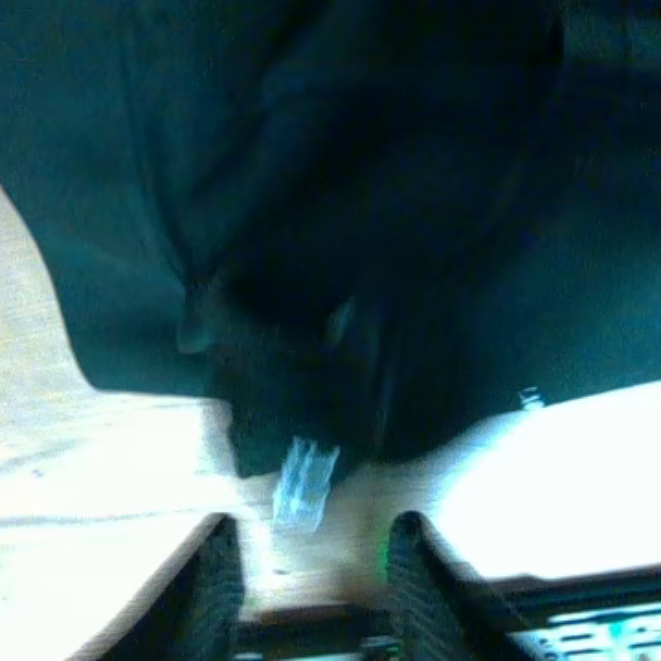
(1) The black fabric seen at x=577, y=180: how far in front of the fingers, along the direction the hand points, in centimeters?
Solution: Close to 15 cm.
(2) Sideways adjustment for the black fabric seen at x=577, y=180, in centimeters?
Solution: From here, 10 cm to the right.
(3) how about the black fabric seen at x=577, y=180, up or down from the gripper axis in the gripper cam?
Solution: Up, in its own frame.
